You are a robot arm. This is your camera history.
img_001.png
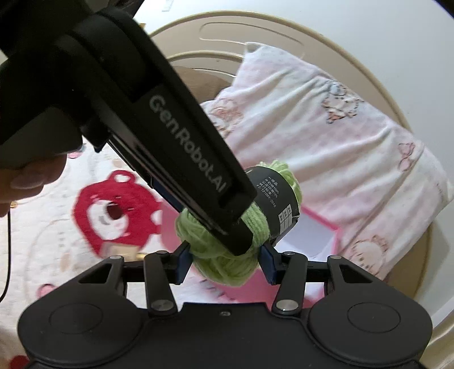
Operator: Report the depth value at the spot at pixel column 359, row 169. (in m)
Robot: 0.386 meters
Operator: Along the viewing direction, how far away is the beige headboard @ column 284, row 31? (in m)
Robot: 0.485 meters
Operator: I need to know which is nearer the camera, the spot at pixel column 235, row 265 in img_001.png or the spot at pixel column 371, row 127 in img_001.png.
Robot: the spot at pixel column 235, row 265 in img_001.png
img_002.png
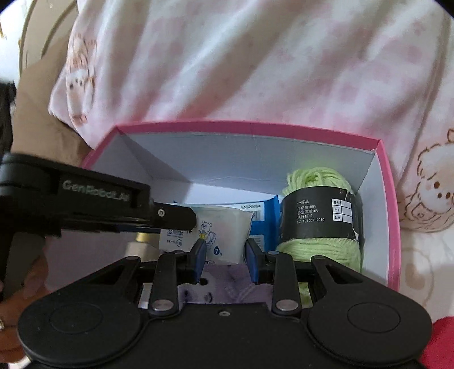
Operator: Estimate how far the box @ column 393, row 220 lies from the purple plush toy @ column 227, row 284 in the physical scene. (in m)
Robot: 0.140 meters
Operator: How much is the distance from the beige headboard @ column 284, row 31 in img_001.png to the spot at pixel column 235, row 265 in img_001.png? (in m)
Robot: 0.677 meters
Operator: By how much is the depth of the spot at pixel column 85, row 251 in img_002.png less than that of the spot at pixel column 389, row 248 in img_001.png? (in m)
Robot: 0.150 meters
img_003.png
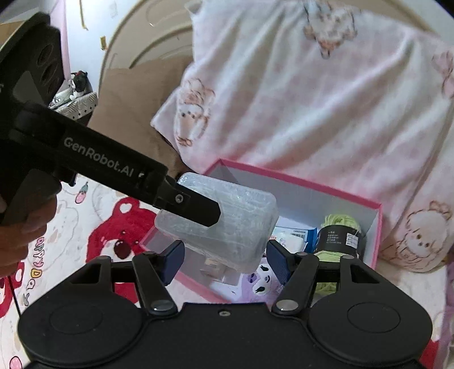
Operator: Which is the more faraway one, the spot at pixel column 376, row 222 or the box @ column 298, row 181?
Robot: the box @ column 298, row 181
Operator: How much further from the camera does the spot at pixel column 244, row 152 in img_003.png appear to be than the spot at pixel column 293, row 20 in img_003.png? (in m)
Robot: 0.147 meters
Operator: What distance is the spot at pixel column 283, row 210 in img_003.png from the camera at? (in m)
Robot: 0.372 meters
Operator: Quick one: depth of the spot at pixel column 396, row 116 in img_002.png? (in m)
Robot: 0.128 meters
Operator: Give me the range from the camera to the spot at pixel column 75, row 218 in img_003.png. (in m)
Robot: 0.482 meters
